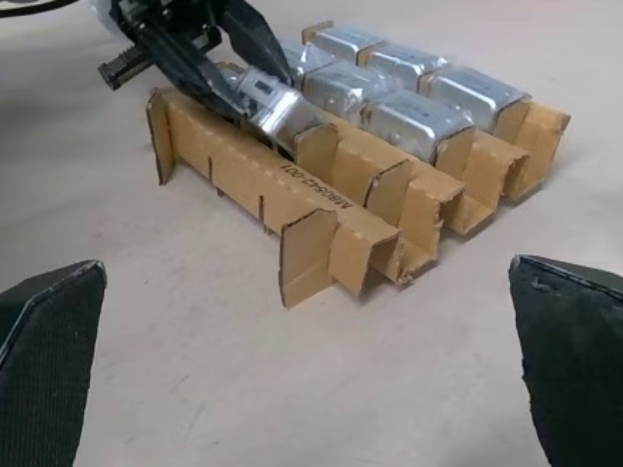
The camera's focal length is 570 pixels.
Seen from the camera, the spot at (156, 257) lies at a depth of 266 millimetres.
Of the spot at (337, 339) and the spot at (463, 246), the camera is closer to the spot at (337, 339).
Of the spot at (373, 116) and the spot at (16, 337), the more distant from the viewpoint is the spot at (373, 116).
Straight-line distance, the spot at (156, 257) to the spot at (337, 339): 97 millimetres.
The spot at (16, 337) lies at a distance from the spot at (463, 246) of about 231 millimetres.
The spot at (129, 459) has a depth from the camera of 190 millimetres.
